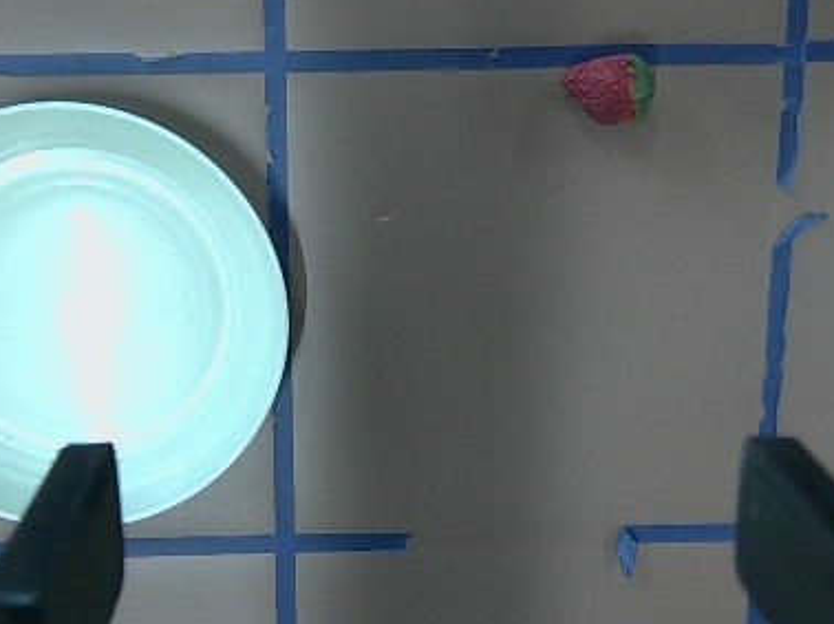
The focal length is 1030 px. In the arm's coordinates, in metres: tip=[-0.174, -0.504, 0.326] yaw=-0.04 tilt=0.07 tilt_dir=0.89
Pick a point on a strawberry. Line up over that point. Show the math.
Strawberry: at (612, 87)
Where the gripper would land: (365, 194)
Offset right in the image ≈ 0.105 m
Offset up in the image ≈ 0.049 m
Image right, in the arm's axes = (cos(yaw), sin(yaw)) = (cos(-0.04), sin(-0.04)) = (0.999, -0.040)
Image up, in the arm's axes = (-sin(yaw), cos(yaw)) = (0.040, 0.999)
Move = offset right * image right + offset up * image up = 0.105 * (0.999, -0.040) + 0.049 * (0.040, 0.999) = (0.107, 0.045) m
Goal = tip + move = (-0.174, -0.504) + (0.107, 0.045) = (-0.067, -0.459) m
Distance to move = sqrt(0.107^2 + 0.045^2) = 0.116 m
Lined up to begin with (within 0.02 m)? 0.116 >= 0.02, so no
